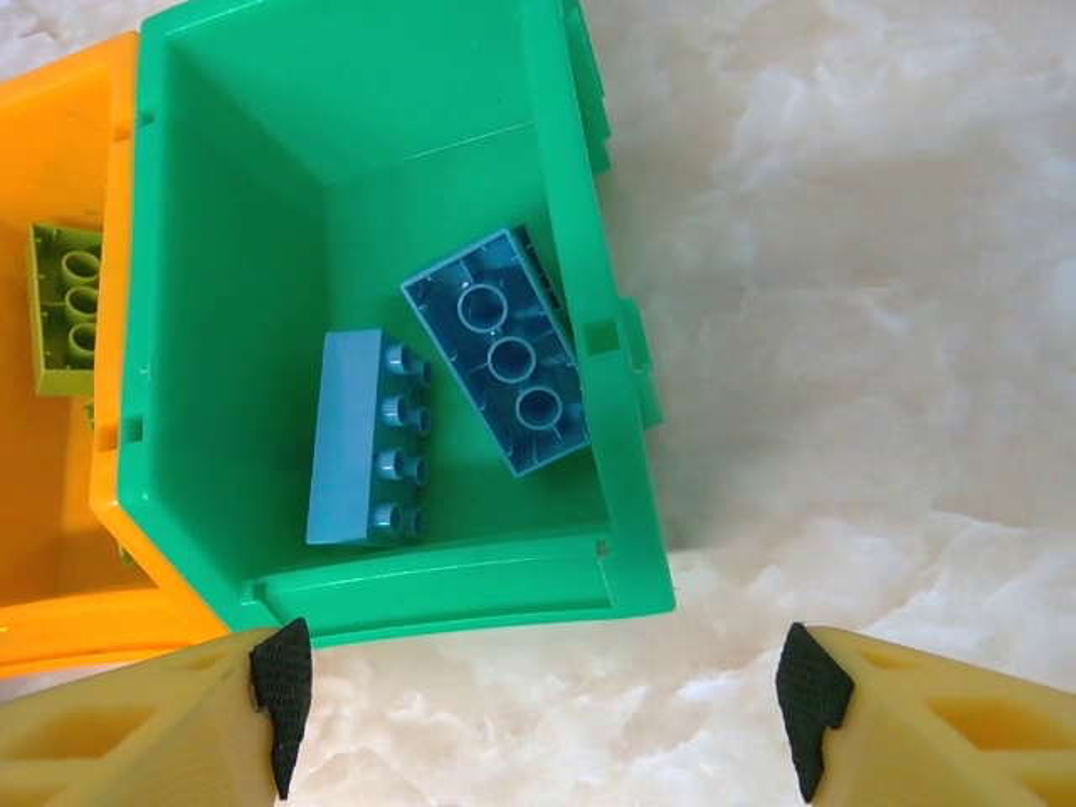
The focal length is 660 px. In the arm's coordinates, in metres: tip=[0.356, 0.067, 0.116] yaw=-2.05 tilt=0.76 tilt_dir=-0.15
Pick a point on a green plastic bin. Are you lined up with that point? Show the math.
Green plastic bin: at (330, 143)
Going straight down, the gripper lands at: (630, 628)
Gap right in the picture ~ -0.099 m
Gap up in the picture ~ 0.162 m
Picture right, in the arm's axes = (cos(yaw), sin(yaw)) = (cos(-2.05), sin(-2.05)) = (-0.461, -0.887)
Picture up, in the arm's axes = (-sin(yaw), cos(yaw)) = (0.887, -0.461)
Move = gap right * picture right + gap up * picture up = -0.099 * (-0.461, -0.887) + 0.162 * (0.887, -0.461) = (0.189, 0.013) m
New position = tip + move = (0.356, 0.067) + (0.189, 0.013) = (0.545, 0.080) m
Length of the move = sqrt(0.189**2 + 0.013**2) = 0.189 m
Lined up (within 0.02 m)? 0.189 >= 0.02, so no
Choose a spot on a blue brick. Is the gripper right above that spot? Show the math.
Blue brick: at (483, 303)
Going straight down, the gripper lands at: (630, 628)
Gap right in the picture ~ -0.032 m
Gap up in the picture ~ 0.084 m
Picture right, in the arm's axes = (cos(yaw), sin(yaw)) = (cos(-2.05), sin(-2.05)) = (-0.461, -0.887)
Picture up, in the arm's axes = (-sin(yaw), cos(yaw)) = (0.887, -0.461)
Move = gap right * picture right + gap up * picture up = -0.032 * (-0.461, -0.887) + 0.084 * (0.887, -0.461) = (0.089, -0.010) m
New position = tip + move = (0.356, 0.067) + (0.089, -0.010) = (0.445, 0.057) m
Length of the move = sqrt(0.089**2 + (-0.010)**2) = 0.090 m
Lined up (within 0.02 m)? 0.090 >= 0.02, so no
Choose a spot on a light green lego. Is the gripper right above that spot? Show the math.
Light green lego: at (64, 256)
Going straight down, the gripper lands at: (630, 628)
Gap right in the picture ~ -0.208 m
Gap up in the picture ~ 0.133 m
Picture right, in the arm's axes = (cos(yaw), sin(yaw)) = (cos(-2.05), sin(-2.05)) = (-0.461, -0.887)
Picture up, in the arm's axes = (-sin(yaw), cos(yaw)) = (0.887, -0.461)
Move = gap right * picture right + gap up * picture up = -0.208 * (-0.461, -0.887) + 0.133 * (0.887, -0.461) = (0.214, 0.123) m
New position = tip + move = (0.356, 0.067) + (0.214, 0.123) = (0.570, 0.190) m
Length of the move = sqrt(0.214**2 + 0.123**2) = 0.247 m
Lined up (within 0.02 m)? 0.247 >= 0.02, so no
